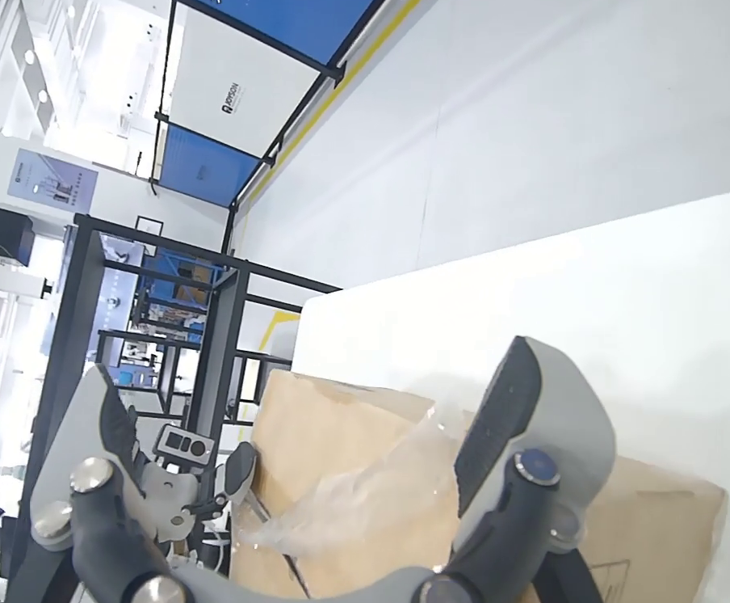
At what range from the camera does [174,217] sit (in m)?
3.31

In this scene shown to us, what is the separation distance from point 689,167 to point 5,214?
166.12 inches

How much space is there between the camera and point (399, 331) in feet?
1.69

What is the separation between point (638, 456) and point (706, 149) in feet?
2.80

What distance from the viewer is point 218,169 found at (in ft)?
9.92

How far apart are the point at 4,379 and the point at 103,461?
5704 mm

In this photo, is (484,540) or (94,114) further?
(94,114)

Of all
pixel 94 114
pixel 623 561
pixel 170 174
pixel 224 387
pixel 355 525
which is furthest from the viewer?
pixel 94 114

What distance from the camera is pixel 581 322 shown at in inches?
12.27

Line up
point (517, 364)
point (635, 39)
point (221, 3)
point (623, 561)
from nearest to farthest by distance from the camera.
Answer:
point (517, 364)
point (623, 561)
point (635, 39)
point (221, 3)

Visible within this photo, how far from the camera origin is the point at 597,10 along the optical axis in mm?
1120

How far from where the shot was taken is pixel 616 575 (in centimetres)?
15.0

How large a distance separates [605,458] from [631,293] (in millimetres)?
251

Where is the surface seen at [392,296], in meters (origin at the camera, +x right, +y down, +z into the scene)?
(0.037, 0.000, 0.547)

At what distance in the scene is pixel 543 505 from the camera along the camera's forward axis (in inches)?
2.74

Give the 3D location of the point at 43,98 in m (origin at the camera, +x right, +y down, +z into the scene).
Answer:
(-3.777, -2.398, 4.187)

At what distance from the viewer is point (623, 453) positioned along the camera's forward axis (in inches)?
10.33

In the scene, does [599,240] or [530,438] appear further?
[599,240]

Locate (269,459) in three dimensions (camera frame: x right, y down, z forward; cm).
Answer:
(-8.8, 14.9, 34.4)

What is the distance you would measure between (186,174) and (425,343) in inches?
125.98

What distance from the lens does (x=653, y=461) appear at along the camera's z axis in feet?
0.81

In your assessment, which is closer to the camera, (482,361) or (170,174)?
(482,361)

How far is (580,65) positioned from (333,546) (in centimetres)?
133.8
